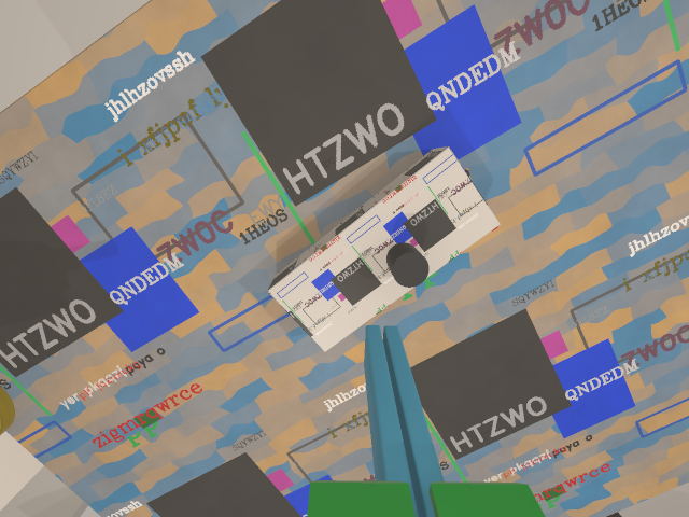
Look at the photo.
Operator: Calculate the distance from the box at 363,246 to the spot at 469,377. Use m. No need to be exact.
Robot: 0.22
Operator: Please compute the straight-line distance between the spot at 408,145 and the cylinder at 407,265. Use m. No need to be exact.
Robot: 0.12
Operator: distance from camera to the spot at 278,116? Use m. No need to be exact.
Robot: 0.30
